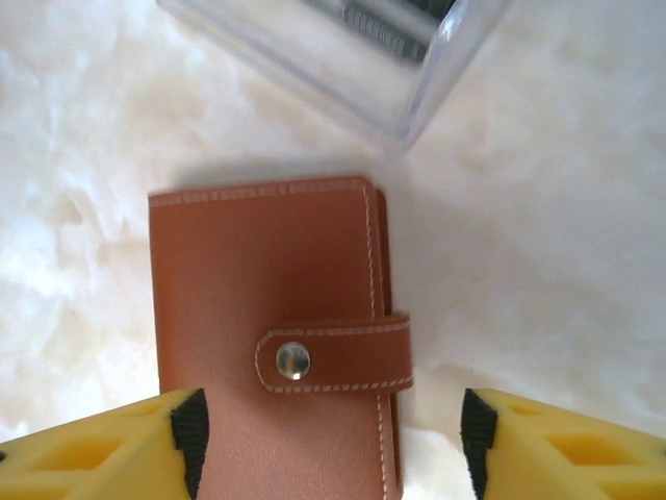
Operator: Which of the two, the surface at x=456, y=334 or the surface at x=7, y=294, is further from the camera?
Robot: The surface at x=7, y=294.
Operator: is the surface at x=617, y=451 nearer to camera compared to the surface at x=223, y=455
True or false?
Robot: True.
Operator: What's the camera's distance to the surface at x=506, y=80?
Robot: 5.1 in.
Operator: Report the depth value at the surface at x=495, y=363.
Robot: 5.1 in.
